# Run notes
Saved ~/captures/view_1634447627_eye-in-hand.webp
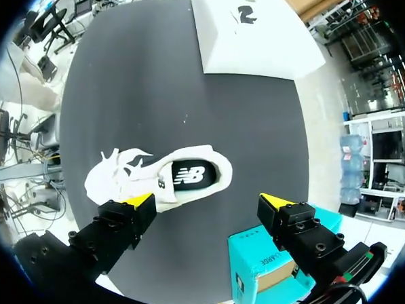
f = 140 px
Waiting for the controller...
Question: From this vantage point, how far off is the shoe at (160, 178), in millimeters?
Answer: 186

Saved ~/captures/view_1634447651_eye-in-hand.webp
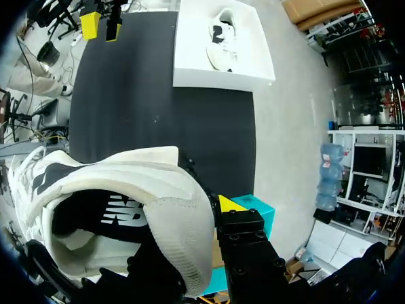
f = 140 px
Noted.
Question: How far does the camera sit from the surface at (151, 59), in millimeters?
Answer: 404

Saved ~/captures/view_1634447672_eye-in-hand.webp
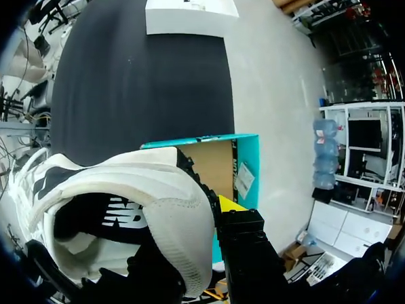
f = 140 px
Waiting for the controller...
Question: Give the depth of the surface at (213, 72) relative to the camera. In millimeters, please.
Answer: 455

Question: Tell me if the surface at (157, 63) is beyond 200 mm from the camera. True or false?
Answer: true

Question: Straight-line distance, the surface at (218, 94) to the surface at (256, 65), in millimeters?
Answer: 1336

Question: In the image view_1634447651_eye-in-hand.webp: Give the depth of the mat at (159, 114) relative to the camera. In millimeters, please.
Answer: 432

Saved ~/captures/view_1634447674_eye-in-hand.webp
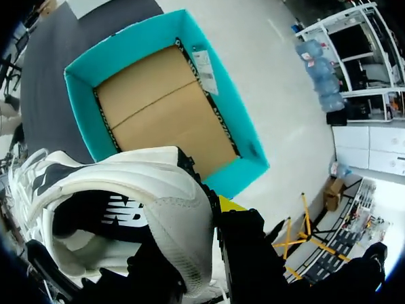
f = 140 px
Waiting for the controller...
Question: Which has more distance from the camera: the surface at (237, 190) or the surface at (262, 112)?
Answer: surface at (262, 112)

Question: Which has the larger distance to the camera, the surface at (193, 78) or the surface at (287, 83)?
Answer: surface at (287, 83)

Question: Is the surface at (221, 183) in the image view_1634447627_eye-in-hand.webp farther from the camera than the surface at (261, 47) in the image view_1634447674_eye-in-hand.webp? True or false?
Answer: false

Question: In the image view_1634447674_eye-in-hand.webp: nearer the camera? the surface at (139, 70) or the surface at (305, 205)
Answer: surface at (139, 70)

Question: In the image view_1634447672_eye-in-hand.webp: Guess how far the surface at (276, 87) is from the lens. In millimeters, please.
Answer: 1473

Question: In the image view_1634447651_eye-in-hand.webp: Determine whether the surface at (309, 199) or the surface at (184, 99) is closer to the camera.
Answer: surface at (184, 99)

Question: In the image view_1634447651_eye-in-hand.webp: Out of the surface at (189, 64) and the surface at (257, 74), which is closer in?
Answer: surface at (257, 74)

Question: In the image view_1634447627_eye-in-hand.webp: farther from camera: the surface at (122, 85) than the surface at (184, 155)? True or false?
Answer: true

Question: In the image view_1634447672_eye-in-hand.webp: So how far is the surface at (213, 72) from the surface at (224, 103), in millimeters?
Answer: 122

